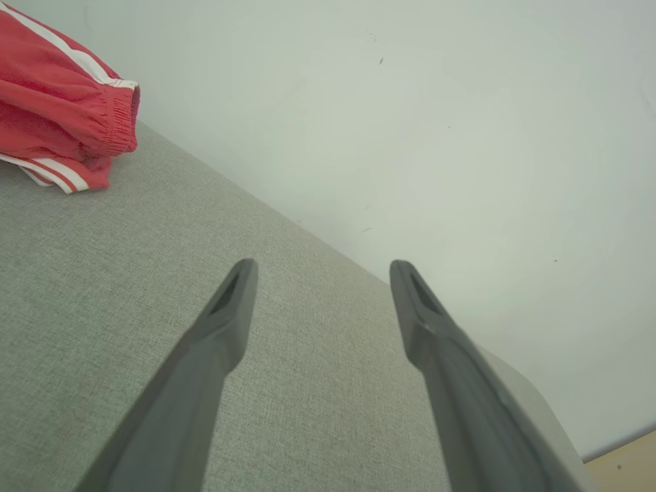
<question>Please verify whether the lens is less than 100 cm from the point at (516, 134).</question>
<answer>yes</answer>
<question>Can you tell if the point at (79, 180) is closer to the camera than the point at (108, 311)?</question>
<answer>no</answer>
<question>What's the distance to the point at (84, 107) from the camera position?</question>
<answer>approximately 21.3 cm</answer>
